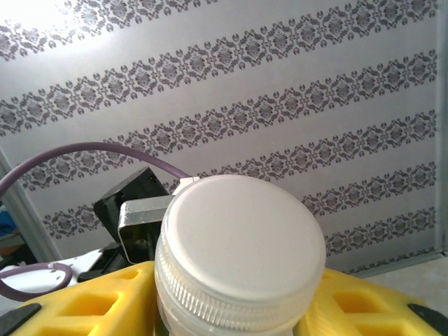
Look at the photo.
Tell me how to nudge the arm so it's aiming right at the white cap at <241, 238>.
Right 0.4 centimetres, then up 2.9 centimetres
